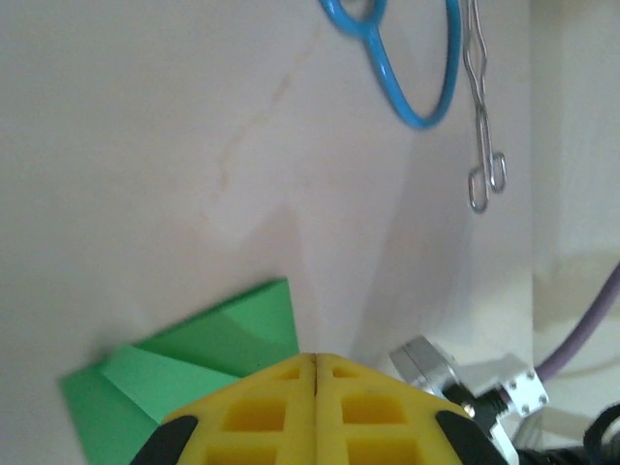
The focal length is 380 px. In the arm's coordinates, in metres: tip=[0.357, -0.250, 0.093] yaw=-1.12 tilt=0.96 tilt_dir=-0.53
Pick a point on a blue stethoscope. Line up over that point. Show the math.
Blue stethoscope: pixel (392, 92)
Where the gripper would land: (162, 329)
Offset right in the picture ≈ 0.154 m
Offset up in the picture ≈ 0.131 m
Picture right, in the arm's axes = (cos(yaw), sin(yaw)) = (cos(-1.12), sin(-1.12)) = (0.436, -0.900)
Picture up, in the arm's axes = (-sin(yaw), cos(yaw)) = (0.900, 0.436)
Move = offset right × picture right + offset up × picture up = 0.154 × (0.436, -0.900) + 0.131 × (0.900, 0.436) = (0.185, -0.081) m
New position = tip + move = (0.357, -0.250) + (0.185, -0.081) = (0.542, -0.331) m
Distance to move = √(0.185² + (-0.081)²) = 0.202 m
Lined up before moving (within 0.02 m)? 0.202 ≥ 0.02, so no
